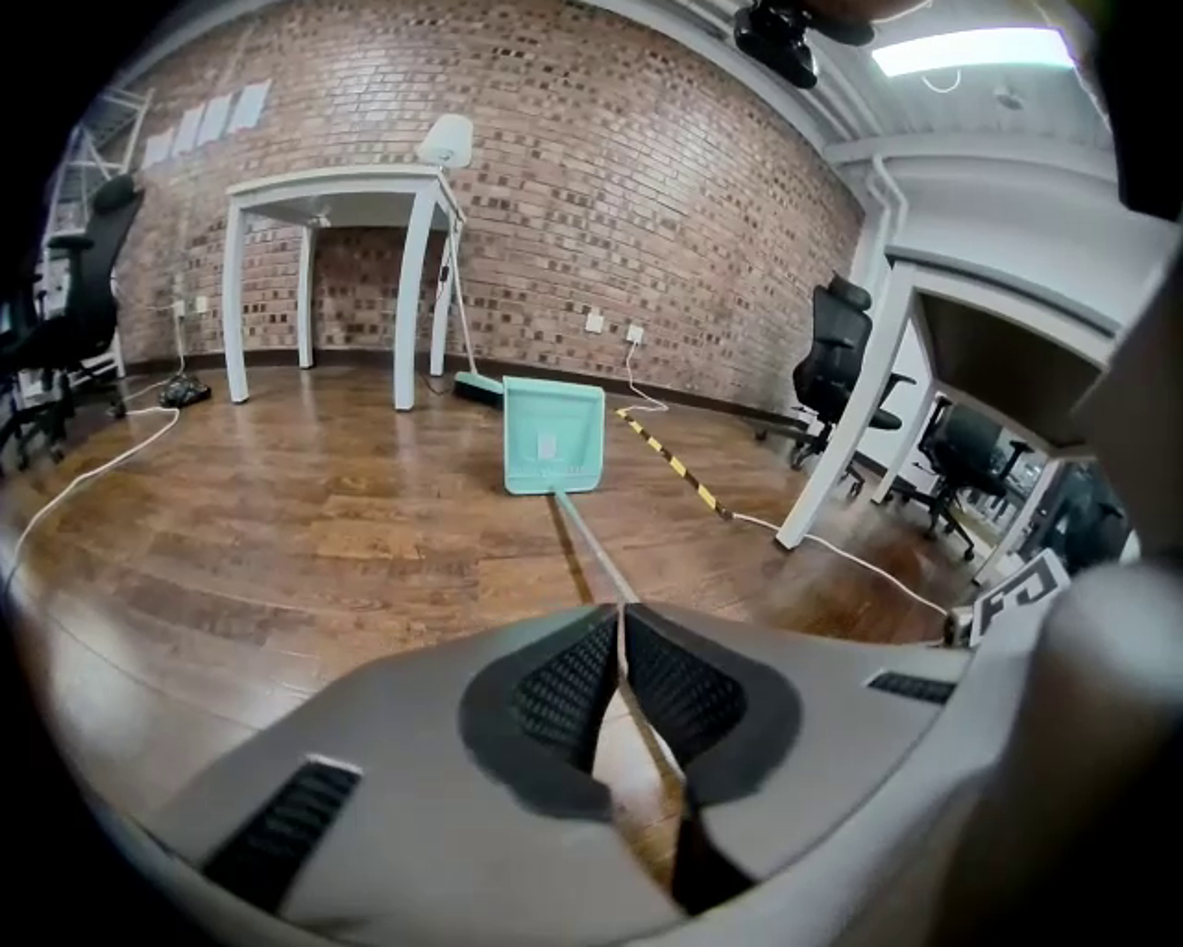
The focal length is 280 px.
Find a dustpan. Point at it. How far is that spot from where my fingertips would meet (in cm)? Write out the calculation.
Where the fingertips would meet: at (626, 594), depth ≈ 11.0 cm
Dustpan: at (549, 437), depth ≈ 63.0 cm
Forward = object depth − fingertip depth = 63.0 − 11.0 = 52.0 cm
Right of the fingertips ≈ -14.1 cm
Down from the fingertips ≈ -12.0 cm
Straight-line distance = √(forward² + right² + down²) = √(52.0² + (-14.1)² + (-12.0)²) = 55.2 cm
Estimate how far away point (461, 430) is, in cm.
76.0
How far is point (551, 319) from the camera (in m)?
1.300
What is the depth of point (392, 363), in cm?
112.6
